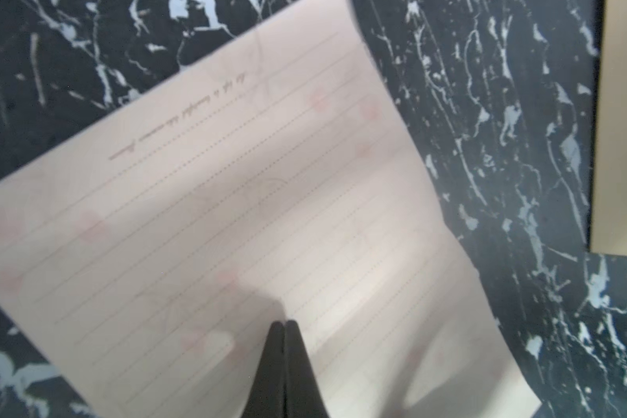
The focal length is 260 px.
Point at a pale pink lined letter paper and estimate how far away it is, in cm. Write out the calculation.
Position in the image: (240, 206)
Edges: (91, 406), (436, 198)
Size in pixels = sqrt((436 - 91)^2 + (406 - 198)^2) = 403 px
Actual size: about 14.5 cm
Distance = focal length * actual size / size in pixels = 260 * 14.5 / 403 = 9.4 cm
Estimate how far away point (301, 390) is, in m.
0.064
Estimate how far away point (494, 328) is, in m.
0.128
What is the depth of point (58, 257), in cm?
7.9
